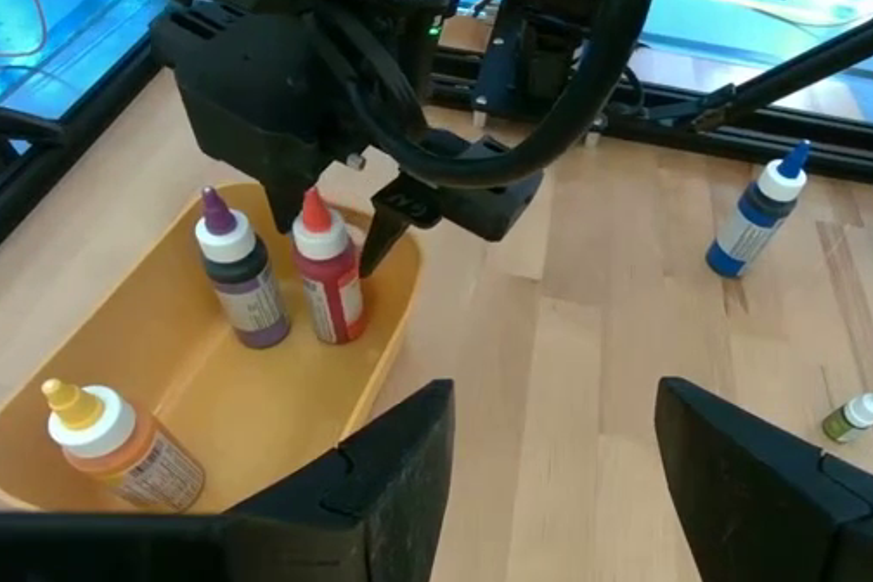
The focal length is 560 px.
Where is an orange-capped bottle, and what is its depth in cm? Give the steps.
Location: (120, 446)
Opposite edges: (95, 479), (137, 413)
Size in the image = sqrt((137 - 95)^2 + (479 - 413)^2) = 78 px
Actual size ≈ 3.2 cm
Depth = focal length * actual size / size in the image = 560 * 3.2 / 78 = 23.0 cm
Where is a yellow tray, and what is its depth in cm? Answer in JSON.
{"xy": [258, 406], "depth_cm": 33.9}
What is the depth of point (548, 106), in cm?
51.9
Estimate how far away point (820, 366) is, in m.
0.403
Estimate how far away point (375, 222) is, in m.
0.274
